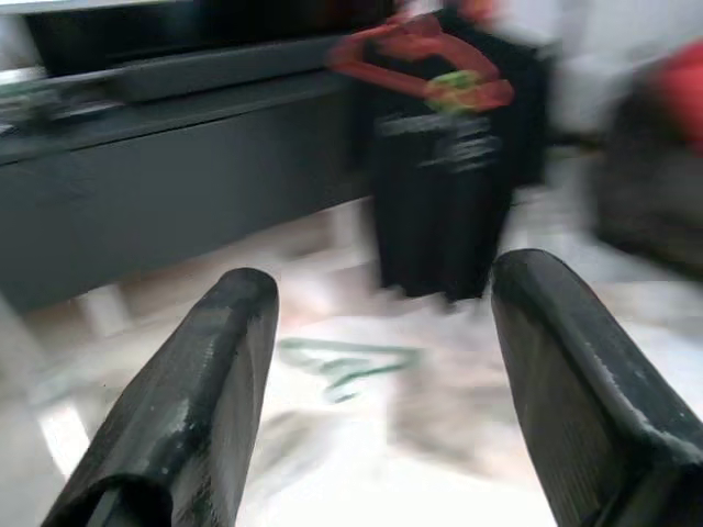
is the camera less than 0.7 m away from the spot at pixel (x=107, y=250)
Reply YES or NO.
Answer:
NO
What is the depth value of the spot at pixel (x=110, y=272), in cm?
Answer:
100.5 cm, roughly.
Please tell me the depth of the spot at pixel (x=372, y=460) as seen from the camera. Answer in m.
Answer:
Estimated at 0.896 m.
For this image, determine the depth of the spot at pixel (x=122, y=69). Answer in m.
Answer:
It's about 0.966 m away.
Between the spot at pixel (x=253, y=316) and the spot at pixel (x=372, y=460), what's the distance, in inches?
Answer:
The distance is about 35.7 in.
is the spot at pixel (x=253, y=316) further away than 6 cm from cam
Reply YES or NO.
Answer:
YES
